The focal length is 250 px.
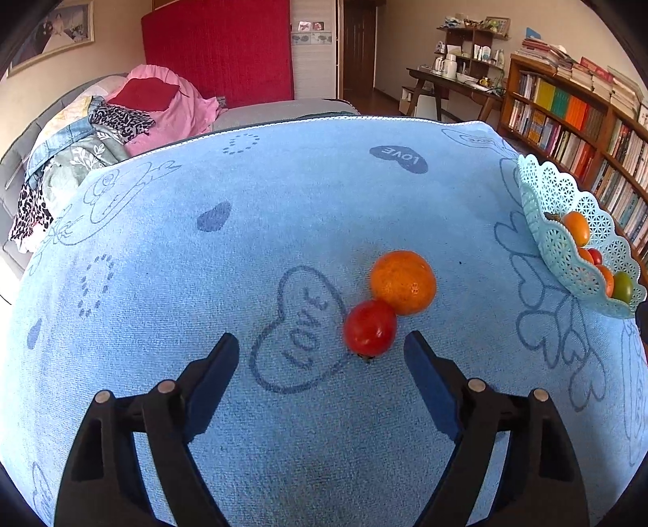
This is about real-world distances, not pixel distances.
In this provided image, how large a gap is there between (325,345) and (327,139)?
0.27 metres

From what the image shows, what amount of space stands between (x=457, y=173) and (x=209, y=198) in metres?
0.27

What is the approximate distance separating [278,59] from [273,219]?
2.90m

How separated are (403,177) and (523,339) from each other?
0.19 metres

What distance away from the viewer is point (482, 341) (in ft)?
0.42

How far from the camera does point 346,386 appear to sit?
119 millimetres

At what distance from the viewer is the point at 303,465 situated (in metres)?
0.09

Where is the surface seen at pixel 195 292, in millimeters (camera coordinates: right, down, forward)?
(-84, 16, 151)

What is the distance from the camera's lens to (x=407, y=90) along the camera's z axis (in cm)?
218.2

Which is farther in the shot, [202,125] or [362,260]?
[202,125]

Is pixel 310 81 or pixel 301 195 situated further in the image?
pixel 310 81

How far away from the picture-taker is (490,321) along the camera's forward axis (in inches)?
5.39

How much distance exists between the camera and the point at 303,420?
4.25 inches

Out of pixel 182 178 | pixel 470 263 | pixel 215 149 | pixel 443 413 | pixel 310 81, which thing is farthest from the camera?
pixel 310 81

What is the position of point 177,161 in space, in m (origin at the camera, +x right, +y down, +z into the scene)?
(-0.191, -0.142, 0.269)

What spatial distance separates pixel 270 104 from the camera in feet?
5.56

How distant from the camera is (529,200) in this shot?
5.72 inches
